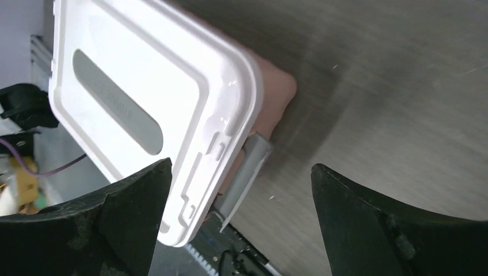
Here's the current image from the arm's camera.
Operator: Suppose the image is rotated so its right edge becomes the top edge. Would the grey latch be below or above the lid?
Robot: Above.
Operator: Suppose the lid slid a tiny bit right within the picture. Would its on-screen distance from the grey latch grow?
Robot: No.
